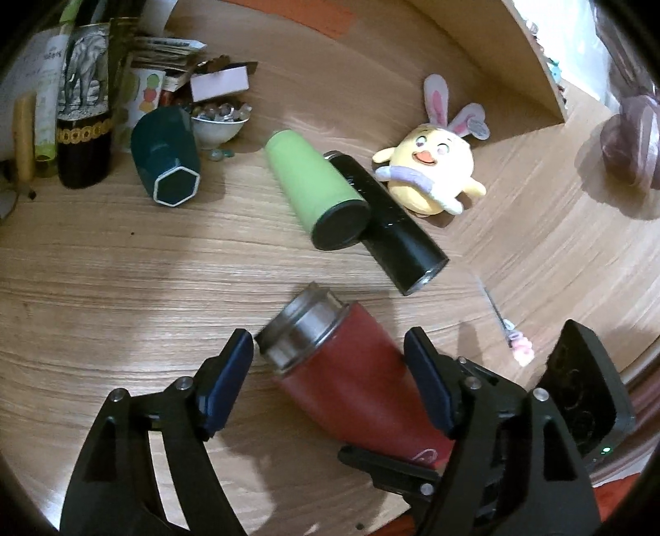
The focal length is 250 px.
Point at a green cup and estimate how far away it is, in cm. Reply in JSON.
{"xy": [318, 194], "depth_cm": 22.8}
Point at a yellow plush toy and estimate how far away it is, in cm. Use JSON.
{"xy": [433, 173], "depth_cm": 38.0}
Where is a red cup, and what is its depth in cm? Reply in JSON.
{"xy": [354, 379], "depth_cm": 10.4}
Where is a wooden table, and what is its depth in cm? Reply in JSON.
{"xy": [123, 288], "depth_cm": 13.0}
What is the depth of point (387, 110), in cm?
40.7
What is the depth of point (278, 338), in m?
0.112
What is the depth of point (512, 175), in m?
0.358
